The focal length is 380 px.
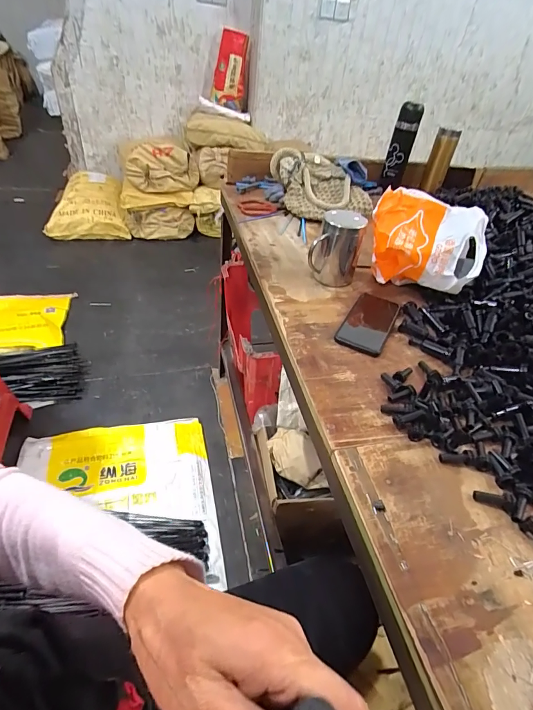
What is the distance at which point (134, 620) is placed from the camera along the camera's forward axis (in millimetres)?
209

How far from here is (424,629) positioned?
1.039 feet

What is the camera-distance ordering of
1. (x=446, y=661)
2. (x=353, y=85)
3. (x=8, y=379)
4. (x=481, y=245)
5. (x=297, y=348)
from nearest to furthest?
(x=446, y=661), (x=297, y=348), (x=481, y=245), (x=8, y=379), (x=353, y=85)

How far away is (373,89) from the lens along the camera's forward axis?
224.6cm

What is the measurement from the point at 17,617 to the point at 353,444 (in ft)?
1.360

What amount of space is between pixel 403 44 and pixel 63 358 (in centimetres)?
246.5

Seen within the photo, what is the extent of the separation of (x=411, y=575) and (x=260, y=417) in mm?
754

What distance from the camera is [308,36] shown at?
6.624 ft

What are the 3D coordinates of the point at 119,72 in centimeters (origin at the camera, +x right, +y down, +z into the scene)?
(-83.4, -160.1, 214.5)

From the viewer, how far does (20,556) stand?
0.288 meters

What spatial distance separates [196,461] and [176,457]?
6.5 centimetres

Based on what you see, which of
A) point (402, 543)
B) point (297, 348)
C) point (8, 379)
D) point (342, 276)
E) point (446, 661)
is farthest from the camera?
point (8, 379)

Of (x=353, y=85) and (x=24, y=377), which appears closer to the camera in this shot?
(x=24, y=377)

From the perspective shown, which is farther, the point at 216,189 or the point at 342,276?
the point at 216,189

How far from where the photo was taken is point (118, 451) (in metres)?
1.213

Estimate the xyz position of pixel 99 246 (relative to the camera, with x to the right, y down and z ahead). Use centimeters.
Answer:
(-93.5, -60.7, 211.6)

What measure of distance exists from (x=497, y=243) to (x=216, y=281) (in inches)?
30.25

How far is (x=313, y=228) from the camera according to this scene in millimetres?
902

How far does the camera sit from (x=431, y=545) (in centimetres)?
37.0

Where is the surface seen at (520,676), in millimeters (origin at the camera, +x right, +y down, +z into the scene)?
(201, 255, 300)

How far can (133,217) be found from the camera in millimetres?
2124

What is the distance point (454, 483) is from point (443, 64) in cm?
259.9
